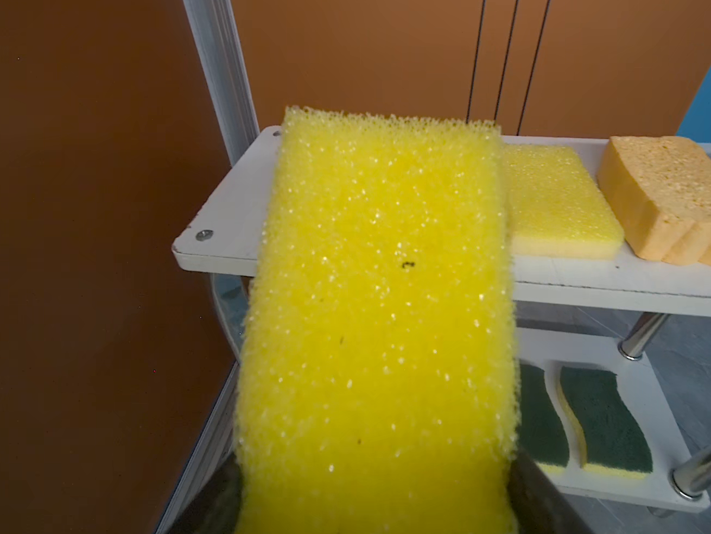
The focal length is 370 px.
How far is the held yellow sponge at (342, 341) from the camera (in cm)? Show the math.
Real size ≈ 6.6 cm
Edges: (245, 341), (515, 341)
Size in pixels = 515 - 245 = 270 px
Distance = focal length · real size / size in pixels = 370 · 6.6 / 270 = 9.0 cm
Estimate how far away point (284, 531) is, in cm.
7.4
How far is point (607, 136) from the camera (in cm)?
50.6
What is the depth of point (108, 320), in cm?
37.4
